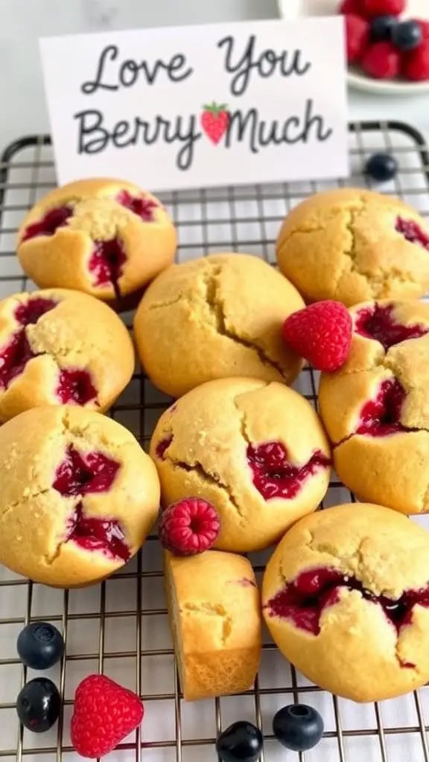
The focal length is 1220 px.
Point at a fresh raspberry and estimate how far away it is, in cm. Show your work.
Position in the image: (320, 334)
Edges: (299, 309), (345, 360)
Size in pixels = sqrt((345 - 299)^2 + (360 - 309)^2) = 69 px
True size ≈ 2.4 cm
Distance = focal length * true size / size in pixels = 1220 * 2.4 / 69 = 42.4 cm
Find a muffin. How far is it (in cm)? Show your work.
Position in the image: (243, 458)
Edges: (164, 414), (319, 501)
Size in pixels = sqrt((319 - 164)^2 + (501 - 414)^2) = 178 px
True size ≈ 6.1 cm
Distance = focal length * true size / size in pixels = 1220 * 6.1 / 178 = 41.8 cm
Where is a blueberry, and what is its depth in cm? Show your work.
Position in the image: (39, 705)
Edges: (35, 732), (42, 677)
Size in pixels = sqrt((42 - 35)^2 + (732 - 677)^2) = 55 px
True size ≈ 1.8 cm
Distance = focal length * true size / size in pixels = 1220 * 1.8 / 55 = 39.9 cm
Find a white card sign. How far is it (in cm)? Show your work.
Position in the image: (201, 103)
Edges: (50, 108), (345, 99)
Size in pixels = sqrt((345 - 50)^2 + (108 - 99)^2) = 295 px
True size ≈ 13.1 cm
Distance = focal length * true size / size in pixels = 1220 * 13.1 / 295 = 54.2 cm
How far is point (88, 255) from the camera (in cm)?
47.5
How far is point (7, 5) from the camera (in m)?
0.659
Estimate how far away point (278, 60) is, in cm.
53.7
